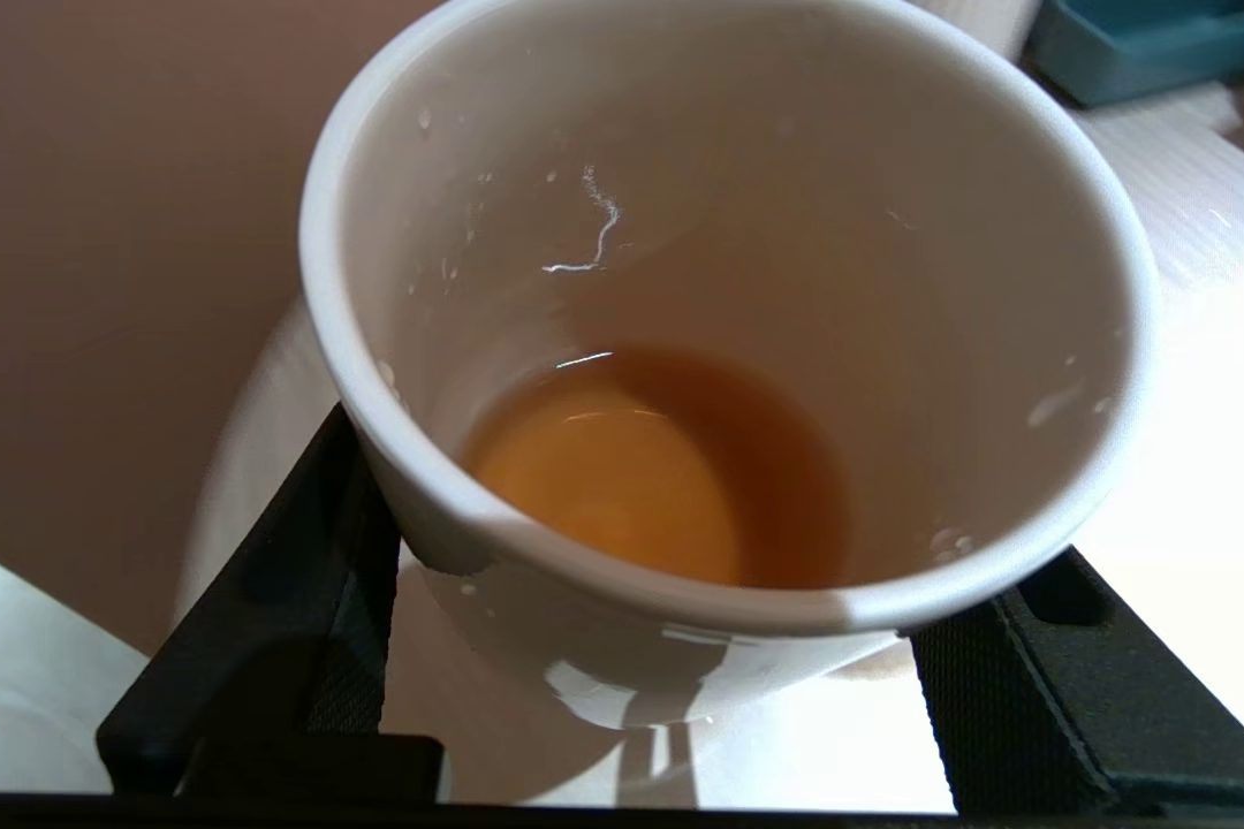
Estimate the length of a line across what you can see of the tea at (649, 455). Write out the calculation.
True size: about 7.7 cm
Opposite edges: (487, 415), (847, 505)
Size in the image = sqrt((847 - 487)^2 + (505 - 415)^2) = 371 px
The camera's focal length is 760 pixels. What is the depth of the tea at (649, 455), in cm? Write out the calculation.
Distance = focal length * true size / size in the image = 760 * 7.7 / 371 = 15.8 cm
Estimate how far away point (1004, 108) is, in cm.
10.4
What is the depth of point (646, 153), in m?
0.134
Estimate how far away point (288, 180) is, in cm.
40.1
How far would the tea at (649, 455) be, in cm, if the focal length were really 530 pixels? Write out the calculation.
Distance = focal length * true size / size in the image = 530 * 7.7 / 371 = 11.0 cm
